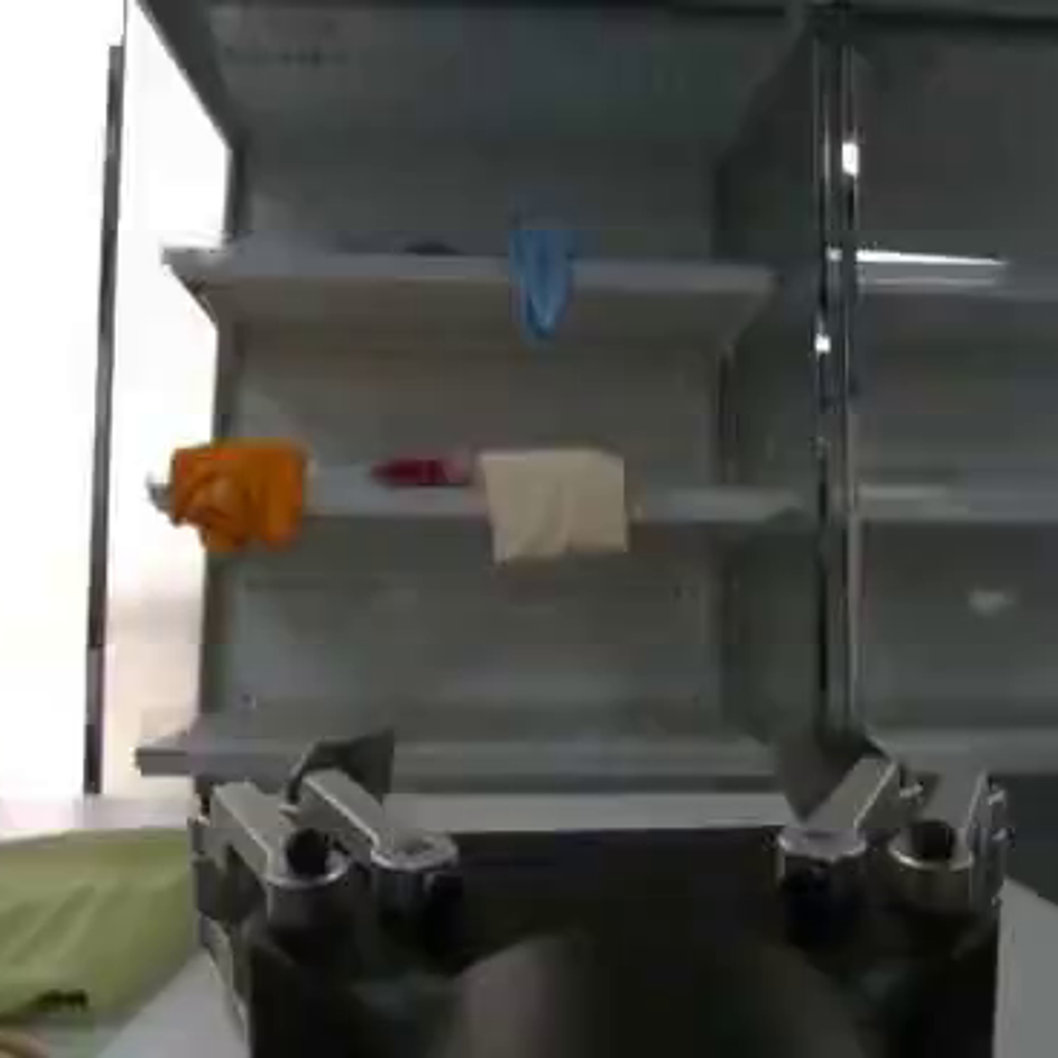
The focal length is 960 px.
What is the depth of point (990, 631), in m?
1.683
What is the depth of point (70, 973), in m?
0.412
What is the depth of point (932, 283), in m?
1.327
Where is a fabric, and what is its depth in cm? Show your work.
Position in the image: (559, 487)
Opposite edges: (486, 508), (626, 499)
Size in the image = √((626 - 486)² + (508 - 499)²) = 140 px
Real size ≈ 19.8 cm
Distance from the camera = focal length × real size / size in the image = 960 × 19.8 / 140 = 135.8 cm
